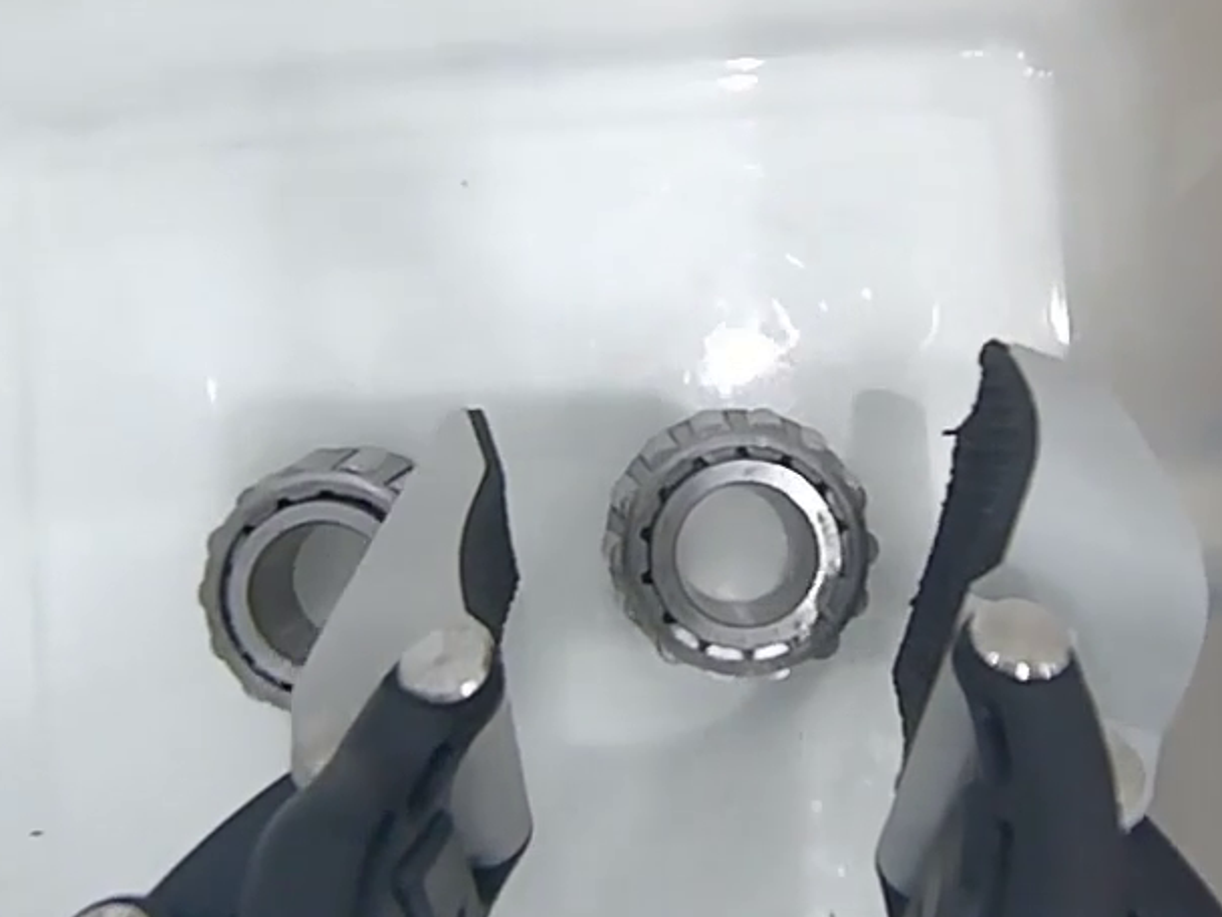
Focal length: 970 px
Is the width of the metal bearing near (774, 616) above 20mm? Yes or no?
yes

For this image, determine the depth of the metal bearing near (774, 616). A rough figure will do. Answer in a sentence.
Measured from the camera, the metal bearing near (774, 616) is 0.13m away.

